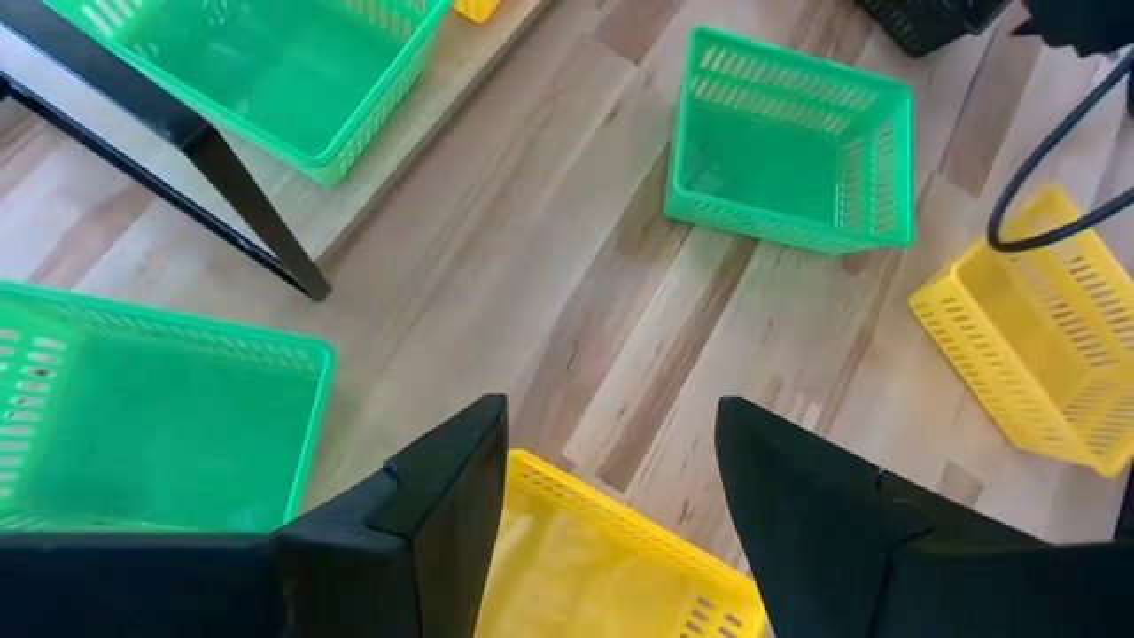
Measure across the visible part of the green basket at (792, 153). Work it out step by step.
Physical span ≈ 11.4 cm
Opposite edges: (778, 242), (820, 59)
Span in the image = √((820 - 778)² + (242 - 59)²) = 188 px
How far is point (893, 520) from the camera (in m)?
0.06
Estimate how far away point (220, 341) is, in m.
0.27
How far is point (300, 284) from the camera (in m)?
0.29
